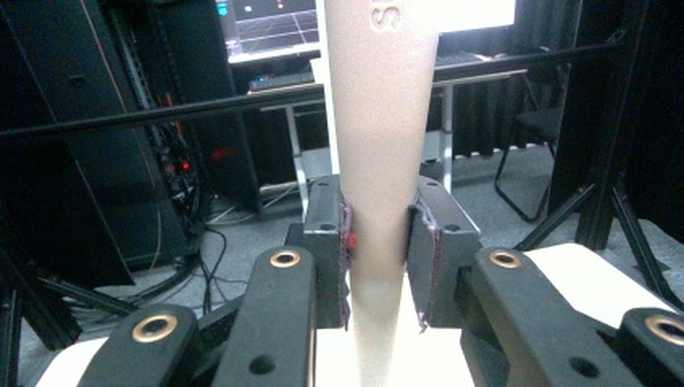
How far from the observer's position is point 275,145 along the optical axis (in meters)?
2.11

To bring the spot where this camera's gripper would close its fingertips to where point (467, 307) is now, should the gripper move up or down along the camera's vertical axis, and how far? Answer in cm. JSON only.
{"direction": "down", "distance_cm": 1.8}

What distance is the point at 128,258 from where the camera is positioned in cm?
151.7

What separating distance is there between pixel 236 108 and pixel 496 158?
1877 millimetres

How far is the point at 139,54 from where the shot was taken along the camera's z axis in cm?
168.1

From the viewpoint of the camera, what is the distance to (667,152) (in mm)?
1141

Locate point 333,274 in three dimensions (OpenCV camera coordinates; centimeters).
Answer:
(-0.2, 1.8, 8.0)

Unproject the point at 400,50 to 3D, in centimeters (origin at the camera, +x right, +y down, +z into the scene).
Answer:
(1.1, -2.7, 6.7)

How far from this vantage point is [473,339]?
2.95 inches

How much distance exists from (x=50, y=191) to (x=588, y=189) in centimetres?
186.3

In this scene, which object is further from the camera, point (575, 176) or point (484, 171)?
point (484, 171)

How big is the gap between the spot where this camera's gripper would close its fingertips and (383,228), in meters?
0.02

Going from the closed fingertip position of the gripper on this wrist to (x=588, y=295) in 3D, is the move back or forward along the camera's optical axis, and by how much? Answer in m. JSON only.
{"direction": "forward", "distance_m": 0.357}

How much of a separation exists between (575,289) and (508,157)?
2045 millimetres

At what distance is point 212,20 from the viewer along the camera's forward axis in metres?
1.36

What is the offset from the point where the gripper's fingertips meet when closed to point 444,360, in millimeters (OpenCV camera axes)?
(111, 188, 296)

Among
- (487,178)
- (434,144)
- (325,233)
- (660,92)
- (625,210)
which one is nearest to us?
(325,233)

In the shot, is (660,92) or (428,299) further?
(660,92)

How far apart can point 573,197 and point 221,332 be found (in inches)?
62.70

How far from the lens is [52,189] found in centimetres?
108.9

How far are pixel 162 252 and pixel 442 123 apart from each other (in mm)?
1407

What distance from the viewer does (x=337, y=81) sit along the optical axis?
74 millimetres

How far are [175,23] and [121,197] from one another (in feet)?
2.67

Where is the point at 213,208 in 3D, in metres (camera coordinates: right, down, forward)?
(-0.762, 0.088, 2.078)

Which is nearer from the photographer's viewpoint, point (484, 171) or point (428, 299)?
point (428, 299)

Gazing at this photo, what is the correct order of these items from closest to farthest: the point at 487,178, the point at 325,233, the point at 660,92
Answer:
the point at 325,233
the point at 660,92
the point at 487,178

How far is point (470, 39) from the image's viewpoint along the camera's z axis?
1.88 m
